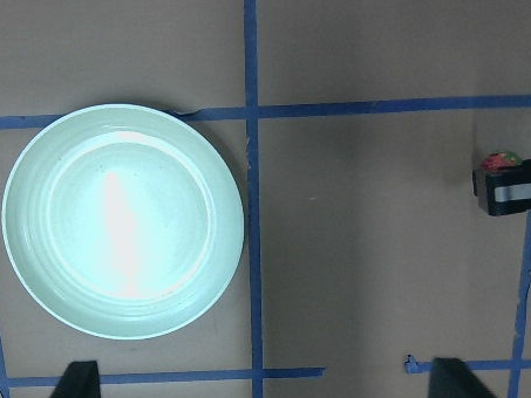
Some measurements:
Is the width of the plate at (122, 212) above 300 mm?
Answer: No
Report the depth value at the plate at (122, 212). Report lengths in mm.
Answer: The plate at (122, 212) sits about 463 mm away.
